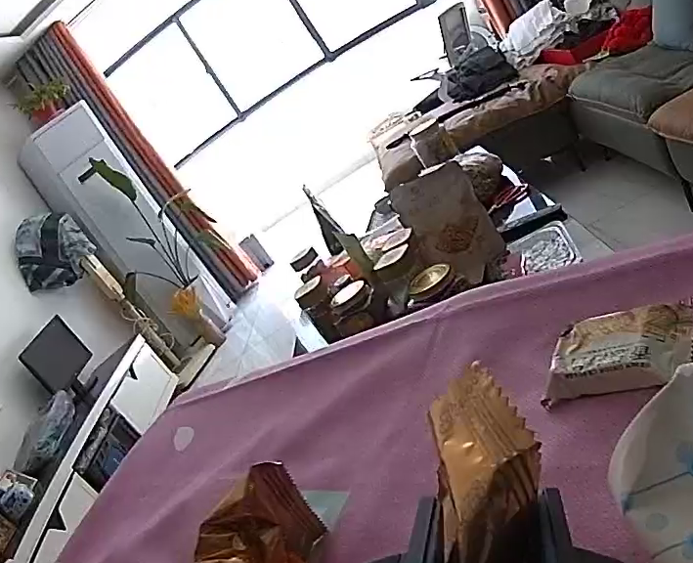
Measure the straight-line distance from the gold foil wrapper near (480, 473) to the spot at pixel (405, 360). 238 mm
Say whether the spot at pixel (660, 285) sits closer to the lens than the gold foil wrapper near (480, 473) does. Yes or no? no
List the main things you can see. Shiny gold-brown wrapped items, a pale printed packet, a pink cloth, jars, bags, potted plants, a sofa, curtains, a window and a white cabinet with drawers.
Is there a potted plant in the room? Yes, there's a leafy potted plant on the left near the curtain, and another up on top of the tall white unit.
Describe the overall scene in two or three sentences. A tilted view of a bright living room with a large window, orange and grey curtains, a sofa and a low table crowded with jars and bags. In the foreground is a surface covered in pink cloth, with small wrapped items on it and dark gripper jaws at the bottom edge.
